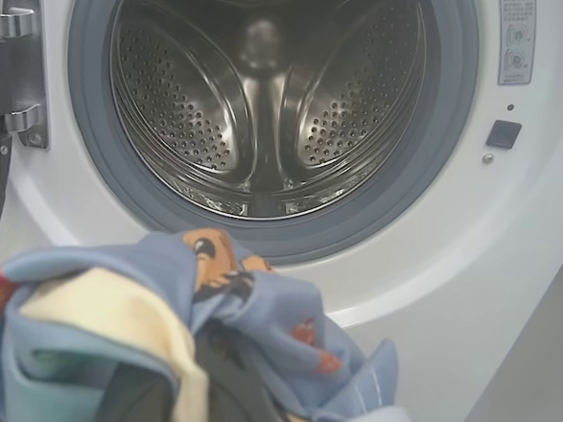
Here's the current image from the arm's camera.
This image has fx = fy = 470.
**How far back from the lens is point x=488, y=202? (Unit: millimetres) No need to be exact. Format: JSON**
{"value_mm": 432}

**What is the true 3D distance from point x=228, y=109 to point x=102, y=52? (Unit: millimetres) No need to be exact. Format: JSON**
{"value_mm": 124}

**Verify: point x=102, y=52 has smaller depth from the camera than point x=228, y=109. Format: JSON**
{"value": true}

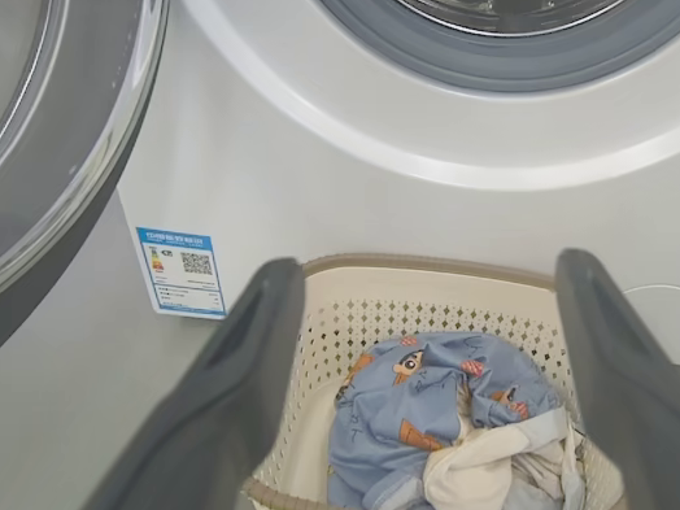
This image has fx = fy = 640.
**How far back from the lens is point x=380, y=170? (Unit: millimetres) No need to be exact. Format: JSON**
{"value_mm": 480}

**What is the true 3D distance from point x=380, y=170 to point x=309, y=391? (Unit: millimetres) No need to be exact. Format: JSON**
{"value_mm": 206}

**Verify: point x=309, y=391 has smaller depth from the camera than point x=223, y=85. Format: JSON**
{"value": false}

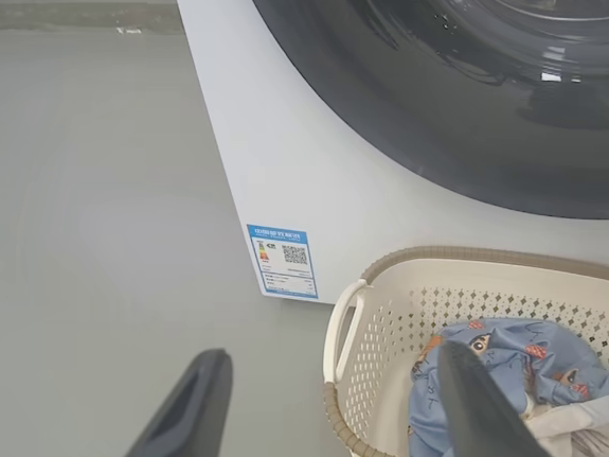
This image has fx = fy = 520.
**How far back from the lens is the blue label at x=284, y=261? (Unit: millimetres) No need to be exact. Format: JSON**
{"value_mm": 559}

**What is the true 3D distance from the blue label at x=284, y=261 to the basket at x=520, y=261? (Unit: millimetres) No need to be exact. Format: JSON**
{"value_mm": 238}

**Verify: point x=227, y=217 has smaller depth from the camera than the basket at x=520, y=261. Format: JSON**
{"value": false}

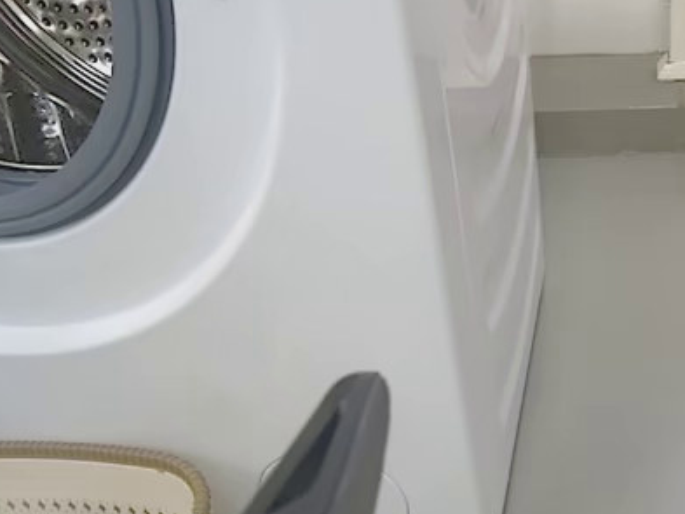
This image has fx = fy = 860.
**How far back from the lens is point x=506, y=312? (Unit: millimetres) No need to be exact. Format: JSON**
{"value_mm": 668}

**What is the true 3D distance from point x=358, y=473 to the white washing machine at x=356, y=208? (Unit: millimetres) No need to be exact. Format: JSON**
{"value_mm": 382}

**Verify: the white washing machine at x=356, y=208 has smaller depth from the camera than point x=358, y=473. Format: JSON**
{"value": false}

